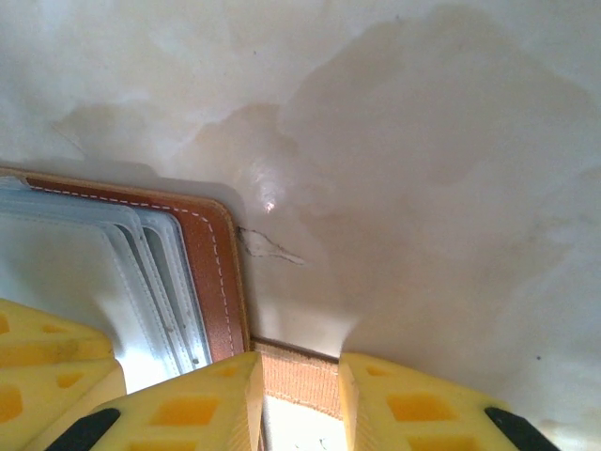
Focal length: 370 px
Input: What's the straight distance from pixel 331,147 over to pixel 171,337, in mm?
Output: Around 66 millimeters, point to point.
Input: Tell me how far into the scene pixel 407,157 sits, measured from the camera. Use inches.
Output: Pixel 407,157 sits about 2.4 inches away.
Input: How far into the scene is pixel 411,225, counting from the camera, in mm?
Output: Maybe 67 millimeters.
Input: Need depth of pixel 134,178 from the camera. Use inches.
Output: Around 3.3 inches.
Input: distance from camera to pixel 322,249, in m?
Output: Somewhere near 0.077 meters.
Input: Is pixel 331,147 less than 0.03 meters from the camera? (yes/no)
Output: no
